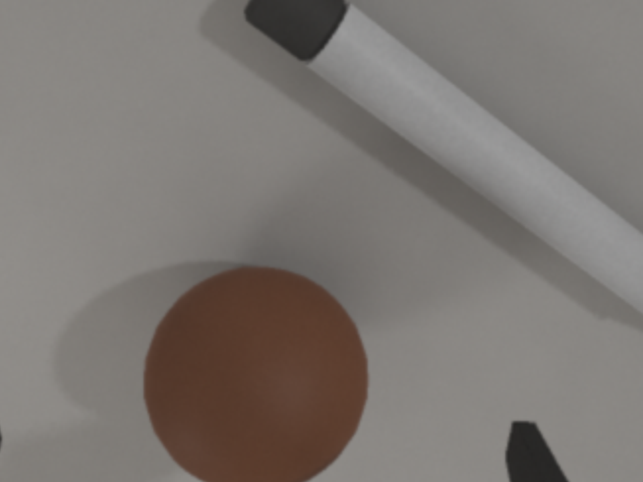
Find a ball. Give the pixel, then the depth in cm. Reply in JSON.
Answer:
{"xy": [256, 380], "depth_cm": 11.5}

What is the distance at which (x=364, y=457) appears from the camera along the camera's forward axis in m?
0.182

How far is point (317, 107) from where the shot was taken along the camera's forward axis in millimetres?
125

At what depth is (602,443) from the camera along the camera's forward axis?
0.566 feet

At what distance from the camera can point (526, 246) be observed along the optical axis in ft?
0.459

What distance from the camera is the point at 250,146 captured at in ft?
0.428

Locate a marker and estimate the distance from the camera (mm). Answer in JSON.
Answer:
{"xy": [480, 150], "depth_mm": 115}

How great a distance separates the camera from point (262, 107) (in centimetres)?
12.6
